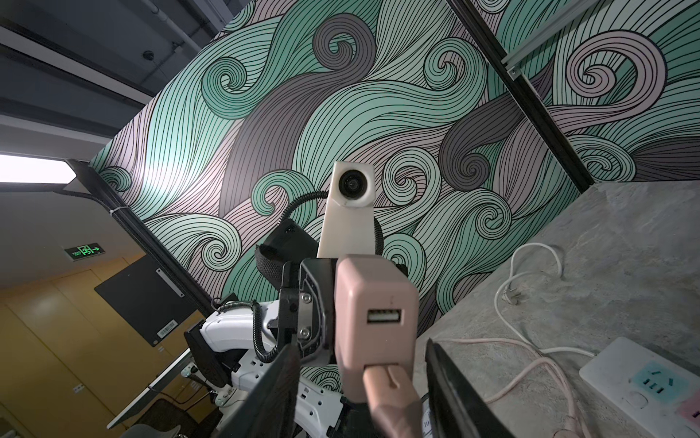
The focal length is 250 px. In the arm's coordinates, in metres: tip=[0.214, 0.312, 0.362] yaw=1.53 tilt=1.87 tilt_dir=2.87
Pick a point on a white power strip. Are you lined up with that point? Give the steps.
White power strip: at (650, 388)
Where the gripper would land if lowered vertically: (357, 356)
Offset right in the picture ≈ 0.170 m
Offset up in the picture ≈ 0.167 m, ignoring height (the point only appears below the landing spot because of the viewpoint)
Picture right, in the arm's axes = (cos(yaw), sin(yaw)) = (cos(1.53), sin(1.53)) = (0.041, 0.999)
Picture up, in the arm's axes = (-sin(yaw), cos(yaw)) = (-0.999, 0.041)
Move = offset right * picture right + offset up * picture up = 0.170 * (0.041, 0.999) + 0.167 * (-0.999, 0.041) = (-0.160, 0.177) m
Goal = tip + move = (0.214, 0.312) + (-0.160, 0.177) = (0.054, 0.489) m
Distance to move = sqrt((-0.160)^2 + 0.177^2) = 0.239 m
Lined up (within 0.02 m)? 0.239 >= 0.02, so no
